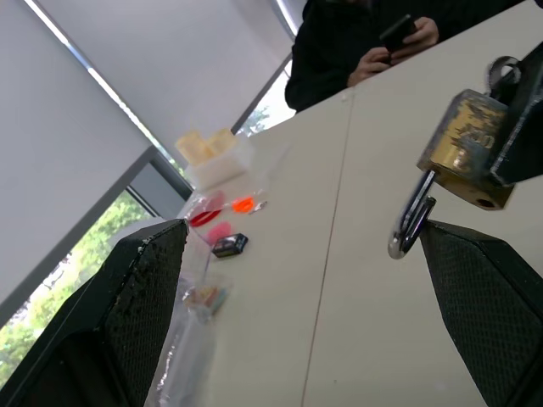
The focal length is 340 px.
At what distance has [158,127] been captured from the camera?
97.1 centimetres

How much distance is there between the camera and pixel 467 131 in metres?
0.089

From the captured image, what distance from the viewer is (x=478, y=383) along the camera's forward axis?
2.81 inches

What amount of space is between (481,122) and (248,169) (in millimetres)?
558

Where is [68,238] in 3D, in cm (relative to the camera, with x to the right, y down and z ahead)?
(-42.1, 7.1, 69.2)

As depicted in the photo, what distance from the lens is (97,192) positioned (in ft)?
2.545

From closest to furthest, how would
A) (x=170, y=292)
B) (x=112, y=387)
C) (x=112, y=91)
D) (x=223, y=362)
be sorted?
1. (x=112, y=387)
2. (x=170, y=292)
3. (x=223, y=362)
4. (x=112, y=91)

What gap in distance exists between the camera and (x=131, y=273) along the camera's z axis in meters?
0.066

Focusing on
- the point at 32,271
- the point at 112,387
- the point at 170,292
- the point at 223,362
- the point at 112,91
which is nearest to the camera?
the point at 112,387

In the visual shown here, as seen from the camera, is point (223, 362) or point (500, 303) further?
point (223, 362)

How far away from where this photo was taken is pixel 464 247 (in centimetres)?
7.8

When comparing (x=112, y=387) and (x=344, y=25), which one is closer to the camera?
(x=112, y=387)

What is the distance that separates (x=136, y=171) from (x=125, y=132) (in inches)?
4.59

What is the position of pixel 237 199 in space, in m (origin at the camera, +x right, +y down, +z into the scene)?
(-0.055, -0.009, 0.552)

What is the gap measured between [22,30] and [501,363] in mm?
1041

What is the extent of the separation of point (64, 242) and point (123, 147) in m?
0.297

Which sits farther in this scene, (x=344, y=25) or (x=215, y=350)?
(x=344, y=25)

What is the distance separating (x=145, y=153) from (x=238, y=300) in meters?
0.681

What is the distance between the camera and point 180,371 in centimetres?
29.3

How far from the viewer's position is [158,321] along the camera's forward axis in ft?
0.251

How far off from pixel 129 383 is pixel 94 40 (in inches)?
40.49

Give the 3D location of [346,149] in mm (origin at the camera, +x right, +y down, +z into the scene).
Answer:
(110, -80, 484)

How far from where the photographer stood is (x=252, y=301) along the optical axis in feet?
1.149
